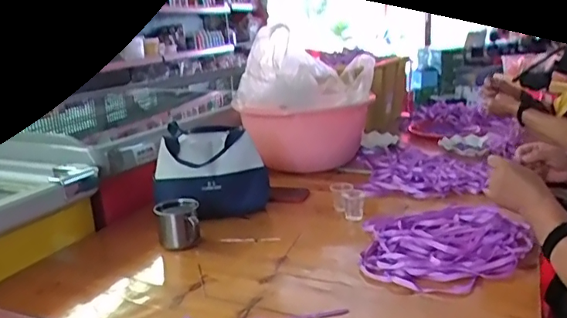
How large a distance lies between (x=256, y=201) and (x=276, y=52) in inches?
24.38

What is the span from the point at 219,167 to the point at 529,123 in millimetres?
1064

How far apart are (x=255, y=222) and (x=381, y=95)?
92.2 cm

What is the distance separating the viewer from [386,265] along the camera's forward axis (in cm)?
84.0

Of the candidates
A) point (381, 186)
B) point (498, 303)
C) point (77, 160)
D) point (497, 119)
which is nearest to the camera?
point (498, 303)

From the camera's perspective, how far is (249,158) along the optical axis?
111.1 cm

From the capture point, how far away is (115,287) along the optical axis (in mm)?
856

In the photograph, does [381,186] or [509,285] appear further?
[381,186]

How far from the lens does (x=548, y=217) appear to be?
2.751 feet

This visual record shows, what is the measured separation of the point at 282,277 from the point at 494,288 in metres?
0.33

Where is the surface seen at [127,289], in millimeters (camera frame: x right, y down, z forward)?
(-258, 217, 855)

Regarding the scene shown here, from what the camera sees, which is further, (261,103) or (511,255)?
(261,103)

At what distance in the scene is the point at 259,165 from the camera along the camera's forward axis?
111.7 cm

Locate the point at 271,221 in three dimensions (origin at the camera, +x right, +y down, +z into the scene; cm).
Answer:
(-2.7, 14.3, 116.9)

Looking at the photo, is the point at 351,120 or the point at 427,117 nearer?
the point at 351,120

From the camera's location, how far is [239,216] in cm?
109.5

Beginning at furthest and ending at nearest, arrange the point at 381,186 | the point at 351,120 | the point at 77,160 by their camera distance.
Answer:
the point at 351,120 → the point at 381,186 → the point at 77,160

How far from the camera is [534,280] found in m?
0.79

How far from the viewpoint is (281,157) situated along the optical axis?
1450 mm

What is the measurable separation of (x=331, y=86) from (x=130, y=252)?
882mm

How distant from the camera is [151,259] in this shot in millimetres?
943

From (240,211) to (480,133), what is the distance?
105.1 cm

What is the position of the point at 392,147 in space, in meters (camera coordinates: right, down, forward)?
(0.337, -0.037, 1.601)
